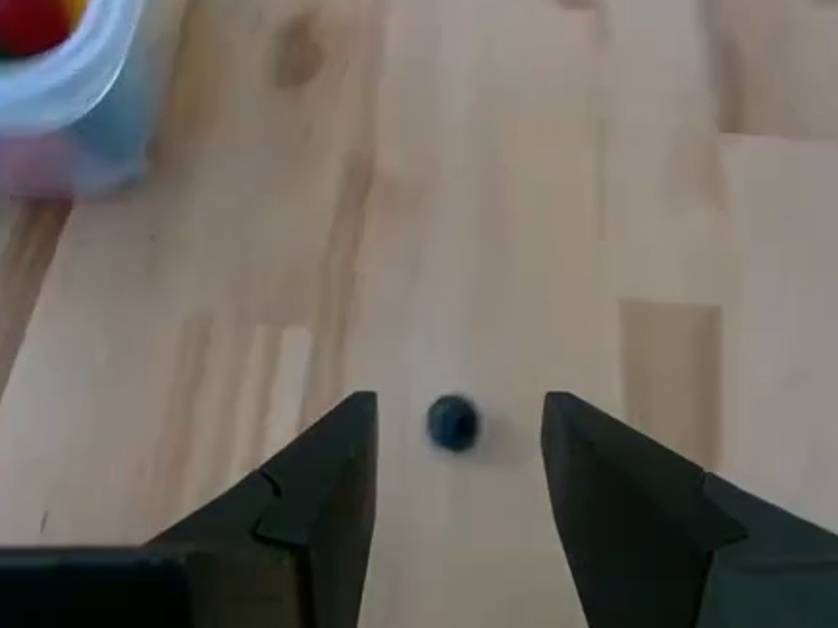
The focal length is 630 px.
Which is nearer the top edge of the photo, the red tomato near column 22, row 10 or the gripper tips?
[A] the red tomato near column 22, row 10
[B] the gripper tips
A
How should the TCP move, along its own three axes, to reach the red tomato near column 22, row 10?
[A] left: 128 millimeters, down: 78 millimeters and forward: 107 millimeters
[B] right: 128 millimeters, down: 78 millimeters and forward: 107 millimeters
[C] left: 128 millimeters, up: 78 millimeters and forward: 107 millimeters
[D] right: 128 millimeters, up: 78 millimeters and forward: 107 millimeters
C
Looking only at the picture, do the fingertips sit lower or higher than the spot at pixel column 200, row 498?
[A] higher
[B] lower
A
